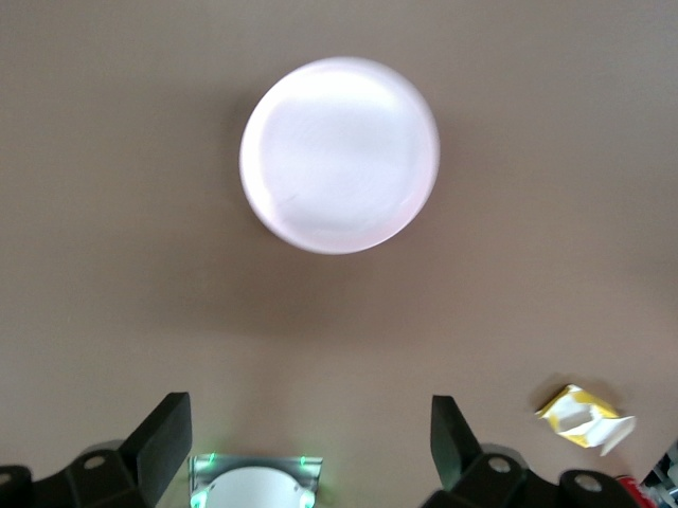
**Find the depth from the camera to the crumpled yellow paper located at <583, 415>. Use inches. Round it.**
Estimated at 23 in.

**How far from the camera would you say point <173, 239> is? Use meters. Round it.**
It's 0.43 m away.

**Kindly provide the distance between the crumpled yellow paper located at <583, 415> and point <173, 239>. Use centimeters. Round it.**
60 cm or so.

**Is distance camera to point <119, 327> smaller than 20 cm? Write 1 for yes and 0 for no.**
0

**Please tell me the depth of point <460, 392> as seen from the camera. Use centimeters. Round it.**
Depth: 57 cm.

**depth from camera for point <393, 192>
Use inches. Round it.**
Around 17 in.

